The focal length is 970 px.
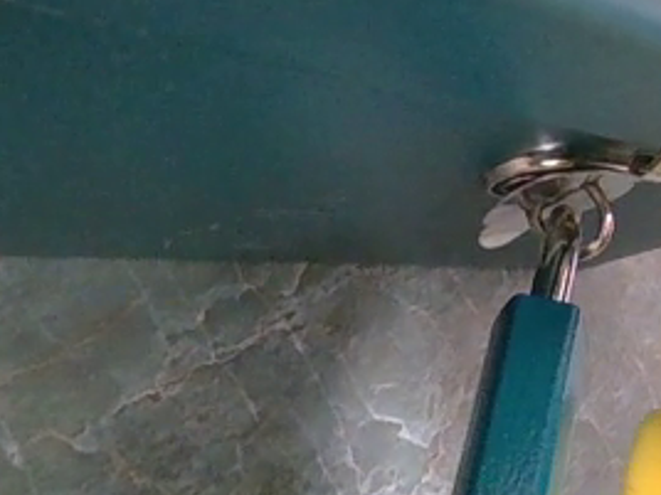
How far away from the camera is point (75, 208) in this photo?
9.4 cm

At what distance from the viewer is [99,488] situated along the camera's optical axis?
110 mm

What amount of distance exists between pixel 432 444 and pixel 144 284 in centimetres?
5.4

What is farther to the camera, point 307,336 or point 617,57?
point 307,336

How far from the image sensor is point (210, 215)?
102mm

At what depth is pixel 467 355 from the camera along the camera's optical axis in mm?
160

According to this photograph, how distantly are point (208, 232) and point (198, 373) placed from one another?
2.2cm

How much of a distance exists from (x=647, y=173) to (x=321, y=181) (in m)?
0.033

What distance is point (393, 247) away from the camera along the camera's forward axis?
133 millimetres

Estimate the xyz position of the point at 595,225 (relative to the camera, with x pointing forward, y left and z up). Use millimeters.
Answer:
(111, -31, 3)

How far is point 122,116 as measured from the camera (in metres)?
0.071

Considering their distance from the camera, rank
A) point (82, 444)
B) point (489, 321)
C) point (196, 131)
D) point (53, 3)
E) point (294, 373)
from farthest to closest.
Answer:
point (489, 321) > point (294, 373) > point (82, 444) > point (196, 131) > point (53, 3)

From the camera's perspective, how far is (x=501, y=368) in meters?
0.099

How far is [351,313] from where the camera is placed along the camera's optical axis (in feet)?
0.471

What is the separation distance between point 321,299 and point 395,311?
0.051ft

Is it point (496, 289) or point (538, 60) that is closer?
point (538, 60)

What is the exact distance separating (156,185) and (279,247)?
36mm

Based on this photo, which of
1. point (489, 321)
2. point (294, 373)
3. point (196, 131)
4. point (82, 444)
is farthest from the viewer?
point (489, 321)

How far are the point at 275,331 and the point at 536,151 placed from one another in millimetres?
55

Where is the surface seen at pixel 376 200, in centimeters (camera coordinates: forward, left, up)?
(10.3, -0.5, 0.5)

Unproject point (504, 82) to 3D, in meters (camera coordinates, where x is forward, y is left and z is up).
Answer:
(0.069, -0.013, 0.012)

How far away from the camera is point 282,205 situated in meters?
0.101

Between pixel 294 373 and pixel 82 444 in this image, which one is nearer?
pixel 82 444
